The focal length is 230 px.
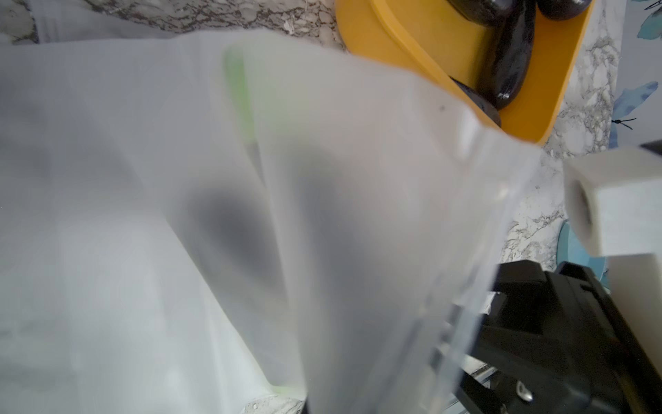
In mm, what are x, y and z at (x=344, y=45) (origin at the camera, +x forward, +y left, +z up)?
(207, -10, 138)

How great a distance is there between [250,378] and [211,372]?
0.112ft

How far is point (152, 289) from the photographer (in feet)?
0.546

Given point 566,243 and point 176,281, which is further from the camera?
point 566,243

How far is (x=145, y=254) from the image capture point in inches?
6.40

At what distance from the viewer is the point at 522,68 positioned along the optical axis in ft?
0.815

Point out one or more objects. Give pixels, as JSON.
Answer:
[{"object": "zip-top bag", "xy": [143, 180]}]

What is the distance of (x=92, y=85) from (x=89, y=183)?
5.6 cm

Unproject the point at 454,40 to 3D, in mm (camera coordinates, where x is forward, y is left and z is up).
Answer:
(260, -136, 179)

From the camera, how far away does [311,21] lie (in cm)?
19.4

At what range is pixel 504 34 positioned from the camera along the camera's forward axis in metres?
0.255

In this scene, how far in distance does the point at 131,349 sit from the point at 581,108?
687 mm

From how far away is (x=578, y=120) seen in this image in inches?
16.14

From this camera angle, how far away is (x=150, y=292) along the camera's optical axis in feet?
0.545

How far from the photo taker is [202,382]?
0.188 metres

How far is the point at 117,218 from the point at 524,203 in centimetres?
49.6

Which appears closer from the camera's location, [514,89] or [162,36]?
[162,36]

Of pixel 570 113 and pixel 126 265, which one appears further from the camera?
pixel 570 113
